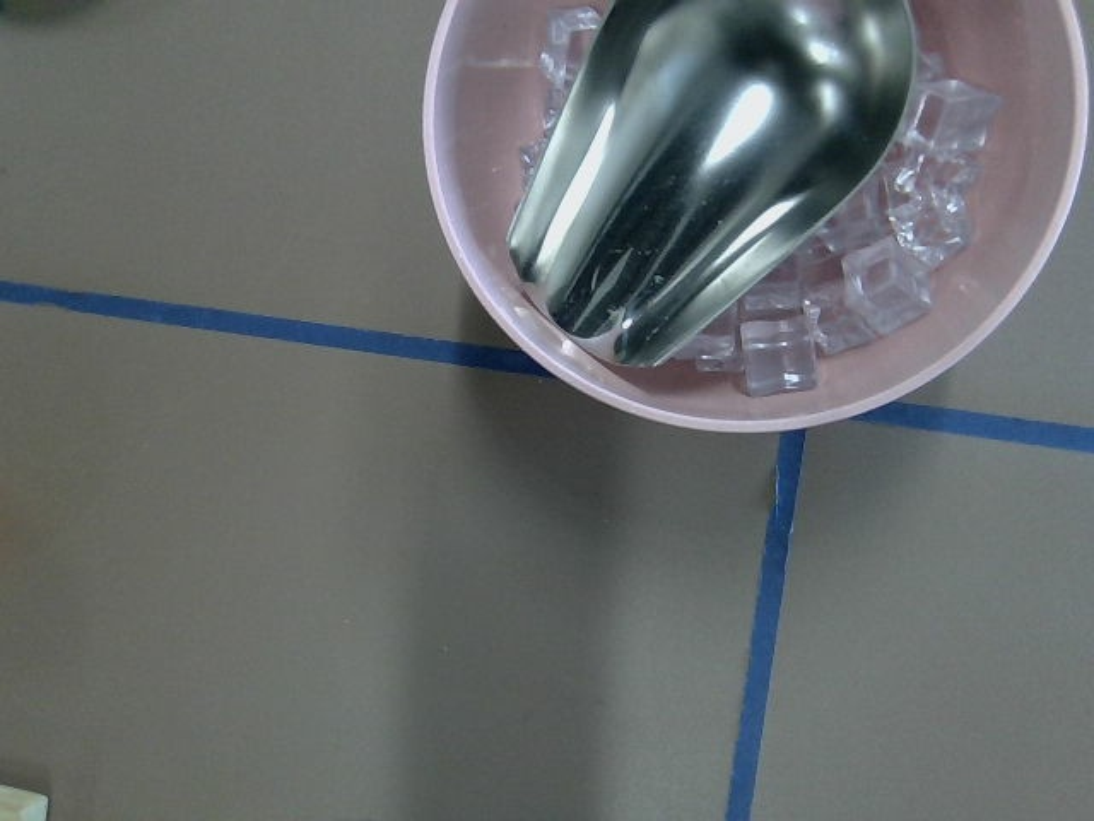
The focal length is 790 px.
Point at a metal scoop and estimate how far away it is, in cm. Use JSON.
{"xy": [720, 127], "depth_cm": 26.0}
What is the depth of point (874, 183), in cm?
28.0
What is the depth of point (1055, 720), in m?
0.315
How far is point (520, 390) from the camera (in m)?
0.346
